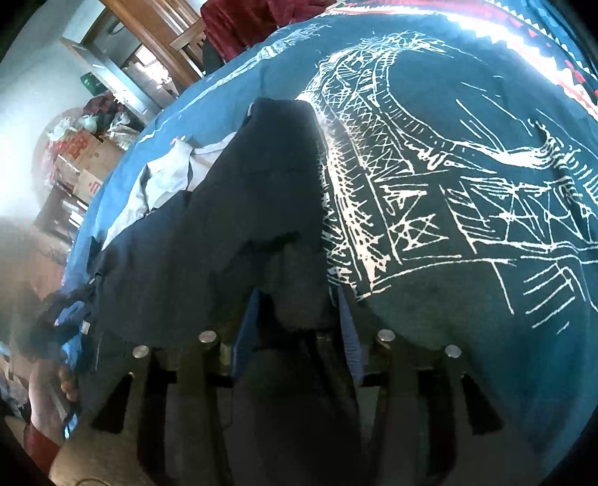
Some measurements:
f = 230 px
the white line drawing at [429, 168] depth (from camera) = 11.5 cm
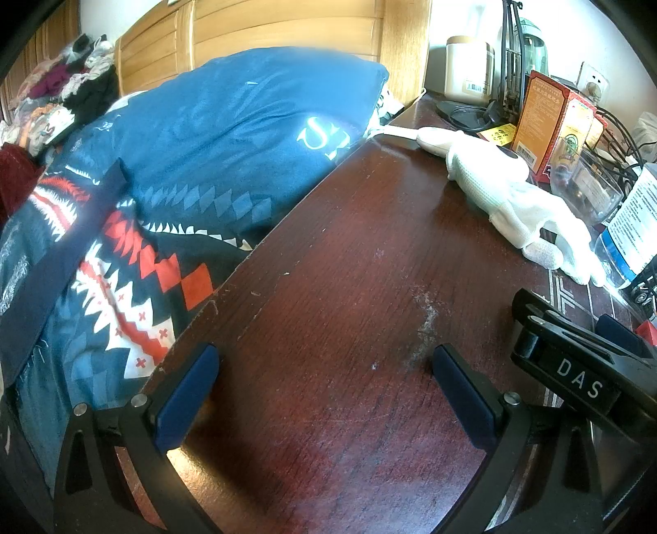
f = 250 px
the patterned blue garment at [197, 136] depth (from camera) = 19.9 cm
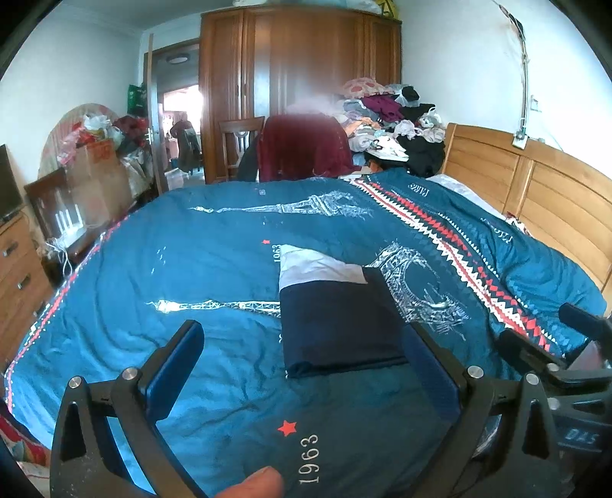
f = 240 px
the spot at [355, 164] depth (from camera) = 162.4 cm
